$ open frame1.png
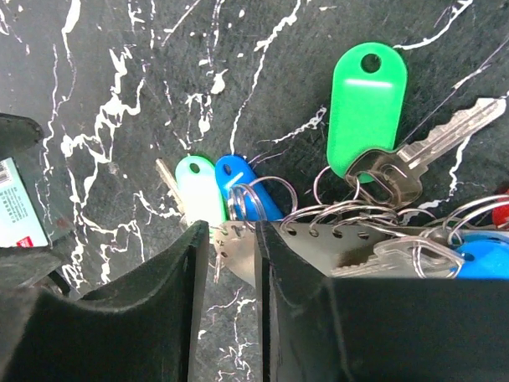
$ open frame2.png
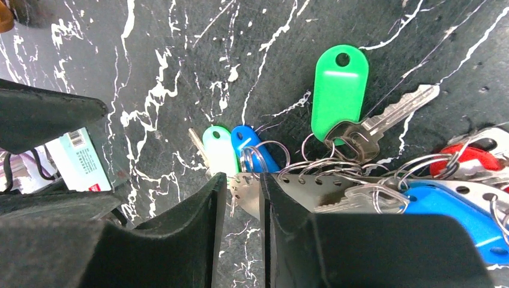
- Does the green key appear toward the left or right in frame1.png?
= right
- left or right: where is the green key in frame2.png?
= right
